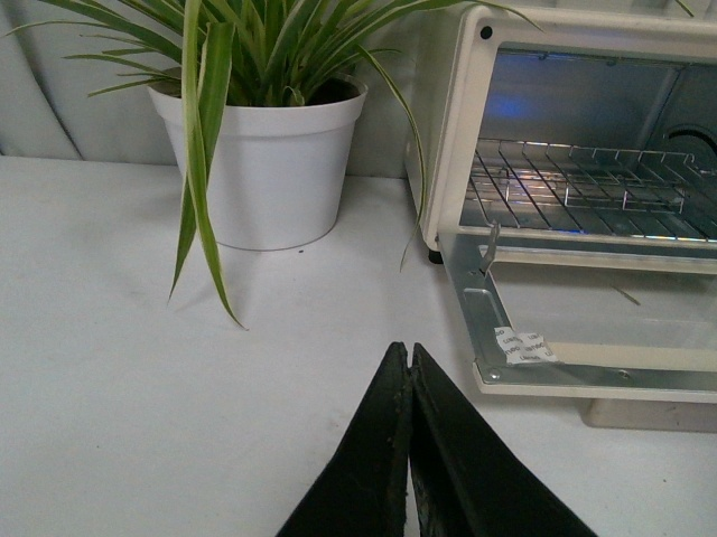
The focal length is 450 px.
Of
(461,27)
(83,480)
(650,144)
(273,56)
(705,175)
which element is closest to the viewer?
(83,480)

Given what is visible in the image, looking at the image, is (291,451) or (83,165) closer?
(291,451)

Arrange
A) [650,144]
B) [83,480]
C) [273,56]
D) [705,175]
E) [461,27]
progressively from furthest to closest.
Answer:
1. [650,144]
2. [705,175]
3. [273,56]
4. [461,27]
5. [83,480]

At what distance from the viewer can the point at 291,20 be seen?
0.293 metres

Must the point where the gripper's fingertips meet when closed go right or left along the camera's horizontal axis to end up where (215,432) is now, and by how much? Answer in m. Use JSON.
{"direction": "left", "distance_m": 0.088}

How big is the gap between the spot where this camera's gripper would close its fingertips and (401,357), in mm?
11

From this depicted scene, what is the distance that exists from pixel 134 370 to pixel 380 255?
0.223m

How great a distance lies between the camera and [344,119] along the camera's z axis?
1.156 feet

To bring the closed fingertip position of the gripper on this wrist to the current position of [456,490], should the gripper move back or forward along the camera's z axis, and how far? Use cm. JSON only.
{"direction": "back", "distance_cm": 3.9}

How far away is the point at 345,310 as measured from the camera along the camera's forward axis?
13.51 inches

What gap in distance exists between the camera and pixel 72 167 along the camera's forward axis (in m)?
0.533

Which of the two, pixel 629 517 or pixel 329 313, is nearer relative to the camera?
pixel 629 517

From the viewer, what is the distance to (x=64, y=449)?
230mm

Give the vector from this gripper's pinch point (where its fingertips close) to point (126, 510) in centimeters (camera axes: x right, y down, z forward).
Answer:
(-11.9, 9.2, 10.5)

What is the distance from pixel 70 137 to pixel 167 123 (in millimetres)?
269

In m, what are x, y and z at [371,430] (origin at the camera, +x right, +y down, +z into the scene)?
(0.002, 0.025, 0.070)

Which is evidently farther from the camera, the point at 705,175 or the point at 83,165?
the point at 83,165

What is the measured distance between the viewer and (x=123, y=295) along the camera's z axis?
0.338 m

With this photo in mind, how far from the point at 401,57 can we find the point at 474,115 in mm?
180

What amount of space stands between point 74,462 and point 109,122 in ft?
1.384

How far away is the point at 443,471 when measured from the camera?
0.069 meters

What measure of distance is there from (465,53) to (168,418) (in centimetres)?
28.4

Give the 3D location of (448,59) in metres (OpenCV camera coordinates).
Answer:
(0.063, -0.149, 0.307)

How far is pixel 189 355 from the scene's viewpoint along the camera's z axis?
29.1cm

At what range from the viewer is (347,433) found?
70mm

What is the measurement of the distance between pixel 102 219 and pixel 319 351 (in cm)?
28.1

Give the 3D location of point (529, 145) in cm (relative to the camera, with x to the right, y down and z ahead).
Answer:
(19.5, -14.7, 50.8)
